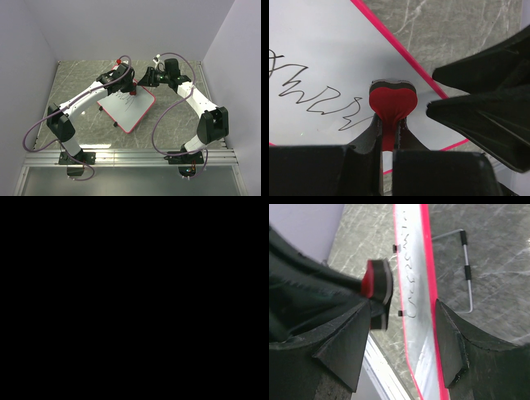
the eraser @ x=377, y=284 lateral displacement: left: 20 mm
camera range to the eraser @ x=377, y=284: 153 mm
